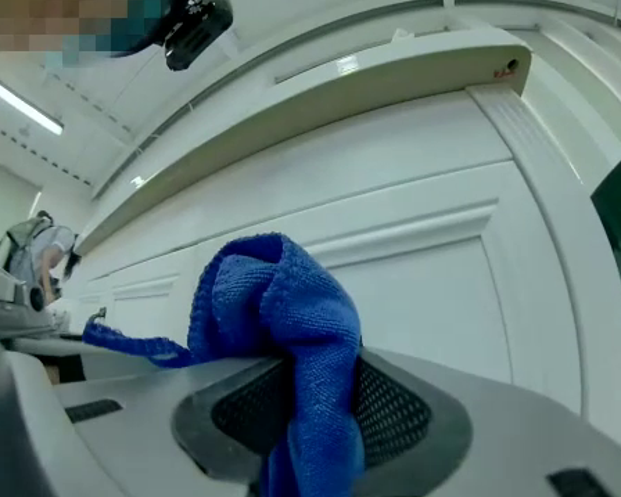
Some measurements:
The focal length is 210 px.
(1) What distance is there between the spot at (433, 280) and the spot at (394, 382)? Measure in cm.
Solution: It's about 7.8 centimeters.
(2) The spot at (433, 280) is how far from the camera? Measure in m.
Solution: 0.119 meters.
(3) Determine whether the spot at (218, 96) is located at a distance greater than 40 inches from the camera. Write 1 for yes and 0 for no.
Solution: 1
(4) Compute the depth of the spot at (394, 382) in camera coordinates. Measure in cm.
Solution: Looks like 6.4 centimeters.
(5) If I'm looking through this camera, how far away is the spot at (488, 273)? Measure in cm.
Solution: Its depth is about 10.4 centimeters.
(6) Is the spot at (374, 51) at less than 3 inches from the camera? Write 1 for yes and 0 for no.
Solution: 0
